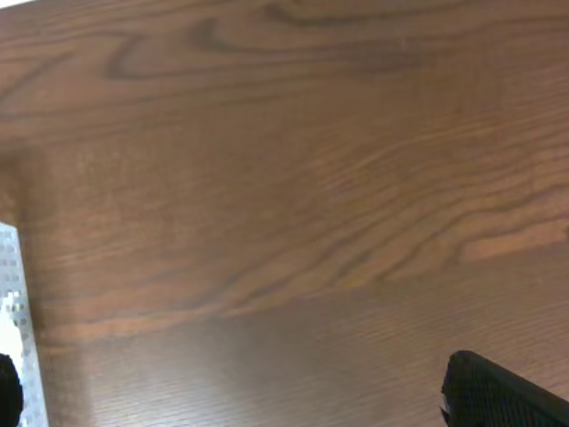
The actual distance between the surface at x=260, y=132 and the surface at x=191, y=0 is close to 153 millimeters.
Straight-line distance, the surface at x=342, y=202 to the surface at x=202, y=107: 162 millimeters.
The depth of the surface at x=342, y=202 is 433 millimeters.
